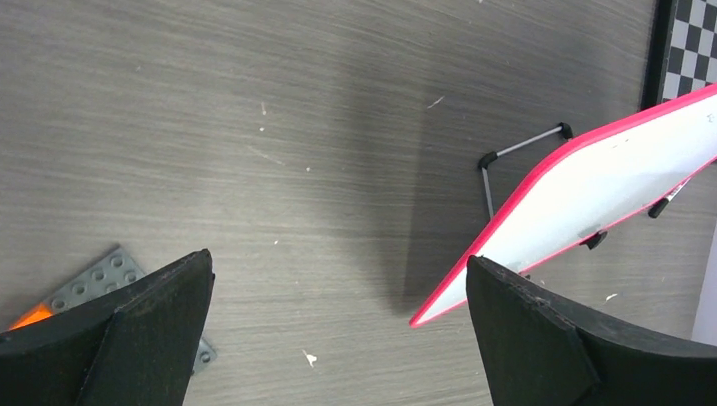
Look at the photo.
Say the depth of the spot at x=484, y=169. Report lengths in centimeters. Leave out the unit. 50.1
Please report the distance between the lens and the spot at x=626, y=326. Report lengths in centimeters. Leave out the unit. 8.4
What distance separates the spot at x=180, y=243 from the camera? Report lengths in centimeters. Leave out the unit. 35.3
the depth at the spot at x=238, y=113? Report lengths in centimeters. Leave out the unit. 36.2
